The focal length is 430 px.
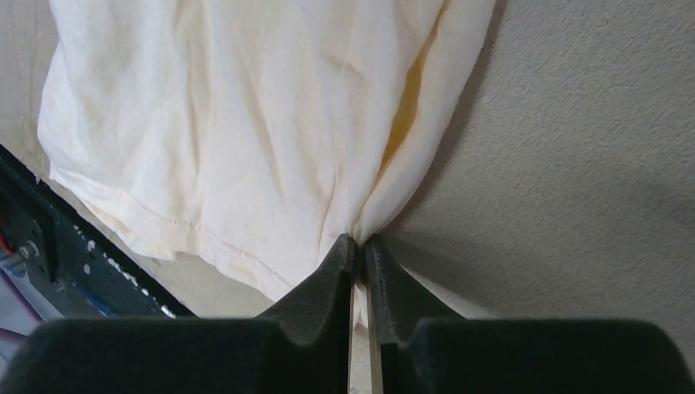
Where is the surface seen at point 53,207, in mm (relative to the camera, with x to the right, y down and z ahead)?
(-199, 7, 299)

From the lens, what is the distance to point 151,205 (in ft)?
0.636

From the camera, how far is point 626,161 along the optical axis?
0.321 ft

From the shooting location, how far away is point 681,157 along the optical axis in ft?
0.299

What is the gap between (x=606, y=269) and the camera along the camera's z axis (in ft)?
0.363

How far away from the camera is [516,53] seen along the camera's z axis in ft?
0.333

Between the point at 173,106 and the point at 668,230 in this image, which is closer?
the point at 668,230

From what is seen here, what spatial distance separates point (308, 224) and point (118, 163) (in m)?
0.098

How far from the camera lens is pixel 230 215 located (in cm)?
17.7

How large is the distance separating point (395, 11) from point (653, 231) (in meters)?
0.083

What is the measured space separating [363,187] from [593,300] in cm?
7.3

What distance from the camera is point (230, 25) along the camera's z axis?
0.460 feet

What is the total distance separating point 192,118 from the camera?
0.549 feet

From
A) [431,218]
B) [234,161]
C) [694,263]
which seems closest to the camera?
[694,263]

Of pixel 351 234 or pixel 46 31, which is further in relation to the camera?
pixel 46 31

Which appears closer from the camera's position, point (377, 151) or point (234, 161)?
point (377, 151)

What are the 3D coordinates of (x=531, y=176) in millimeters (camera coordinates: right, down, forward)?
(49, -6, 112)

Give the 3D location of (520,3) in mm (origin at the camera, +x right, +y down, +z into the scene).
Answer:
(39, -44, 97)

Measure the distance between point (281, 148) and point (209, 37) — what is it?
4.4 centimetres

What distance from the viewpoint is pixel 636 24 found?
0.086 metres

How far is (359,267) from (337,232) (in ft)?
0.047

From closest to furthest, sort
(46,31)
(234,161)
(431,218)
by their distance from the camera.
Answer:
1. (431,218)
2. (234,161)
3. (46,31)

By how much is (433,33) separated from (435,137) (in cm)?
2.7
